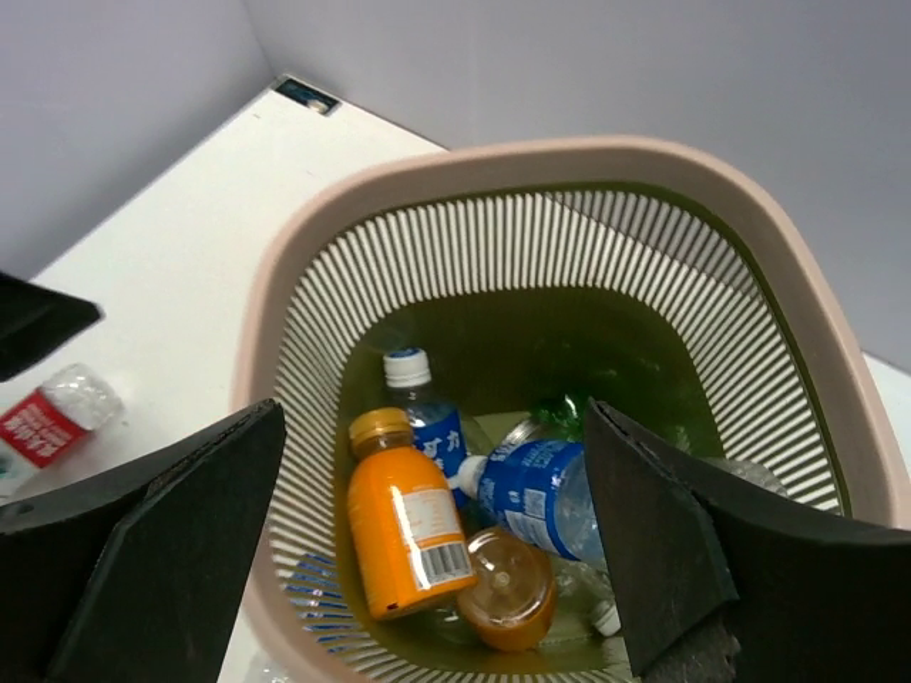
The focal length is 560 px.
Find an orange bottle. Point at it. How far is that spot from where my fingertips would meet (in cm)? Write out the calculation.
Where the fingertips would meet: pixel (432, 412), depth ≈ 14.9 cm
Orange bottle: pixel (409, 539), depth ≈ 30.2 cm
Ahead = object depth − fingertip depth = 30.2 − 14.9 = 15.3 cm
Right of the fingertips ≈ -1.9 cm
Down from the fingertips ≈ 8.6 cm
Total distance = √(ahead² + right² + down²) = √(15.3² + (-1.9)² + 8.6²) = 17.7 cm
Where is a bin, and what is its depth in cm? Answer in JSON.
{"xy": [624, 271], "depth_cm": 34.3}
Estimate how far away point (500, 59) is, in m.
0.560
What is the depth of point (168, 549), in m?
0.089
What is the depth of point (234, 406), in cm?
23.1
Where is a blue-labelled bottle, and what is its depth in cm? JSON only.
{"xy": [447, 434], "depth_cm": 38.5}
